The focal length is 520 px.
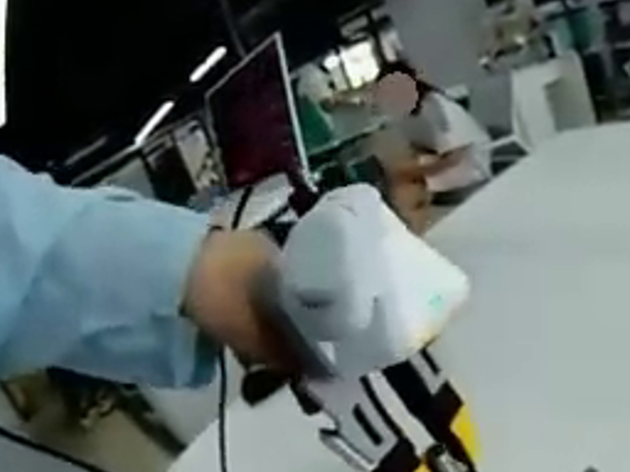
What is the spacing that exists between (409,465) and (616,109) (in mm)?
4676

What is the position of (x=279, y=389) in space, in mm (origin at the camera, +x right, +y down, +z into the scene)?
(-50, 189, 641)

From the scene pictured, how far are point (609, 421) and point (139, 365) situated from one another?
1.057ft

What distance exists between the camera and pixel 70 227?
269 mm

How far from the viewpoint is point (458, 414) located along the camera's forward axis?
0.307m

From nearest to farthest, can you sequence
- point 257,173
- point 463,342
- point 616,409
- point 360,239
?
point 360,239 < point 616,409 < point 463,342 < point 257,173

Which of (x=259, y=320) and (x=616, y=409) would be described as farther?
(x=616, y=409)

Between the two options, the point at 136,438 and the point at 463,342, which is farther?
the point at 136,438

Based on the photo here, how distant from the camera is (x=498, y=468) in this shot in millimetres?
332

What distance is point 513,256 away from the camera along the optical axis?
66.0cm

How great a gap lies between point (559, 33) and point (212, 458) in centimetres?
420.9

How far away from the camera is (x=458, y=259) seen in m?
0.740

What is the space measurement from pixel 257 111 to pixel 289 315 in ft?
2.496

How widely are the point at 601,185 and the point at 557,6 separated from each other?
12.256 ft

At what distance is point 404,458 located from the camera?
0.272m

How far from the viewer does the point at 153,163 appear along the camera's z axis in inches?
230.29

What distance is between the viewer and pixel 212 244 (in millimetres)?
274

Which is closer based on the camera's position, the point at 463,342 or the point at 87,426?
the point at 463,342

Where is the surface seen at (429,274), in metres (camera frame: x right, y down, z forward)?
(0.049, 0.016, 0.218)

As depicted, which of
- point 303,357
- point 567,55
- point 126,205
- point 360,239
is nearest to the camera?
point 360,239

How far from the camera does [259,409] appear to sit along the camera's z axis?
621mm

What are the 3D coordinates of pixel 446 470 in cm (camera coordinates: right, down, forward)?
(7.7, 14.5, 29.1)

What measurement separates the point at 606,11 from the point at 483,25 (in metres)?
1.354
